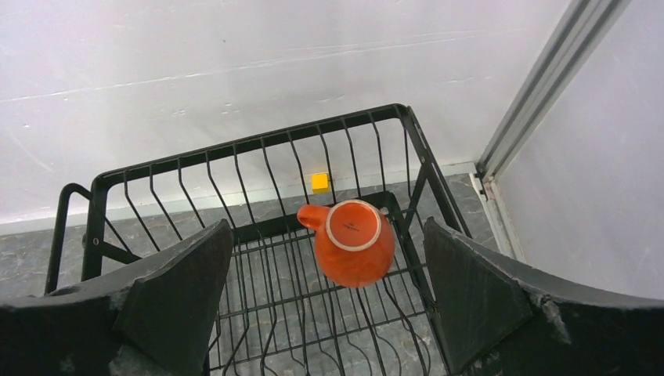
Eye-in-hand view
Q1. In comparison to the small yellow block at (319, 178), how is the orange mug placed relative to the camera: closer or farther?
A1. Closer

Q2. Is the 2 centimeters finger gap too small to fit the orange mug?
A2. Yes

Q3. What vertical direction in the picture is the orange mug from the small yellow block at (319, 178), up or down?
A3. Down

